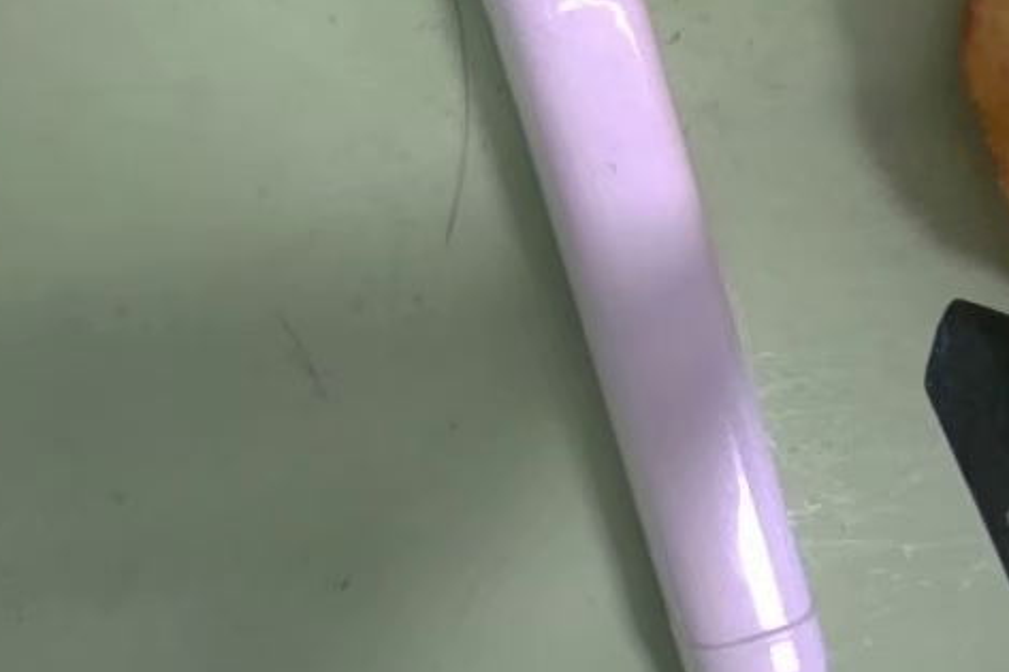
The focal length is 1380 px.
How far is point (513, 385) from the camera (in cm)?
16.7
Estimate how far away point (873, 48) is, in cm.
16.3
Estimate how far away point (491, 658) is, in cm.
17.1
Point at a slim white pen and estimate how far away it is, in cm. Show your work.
Position in the image: (628, 242)
Edges: (566, 274), (707, 234)
Apparent span = √((707 − 566)² + (274 − 234)²) = 147 px
Actual span ≈ 1.6 cm
Distance from the camera = focal length × actual span / apparent span = 1380 × 1.6 / 147 = 15.0 cm
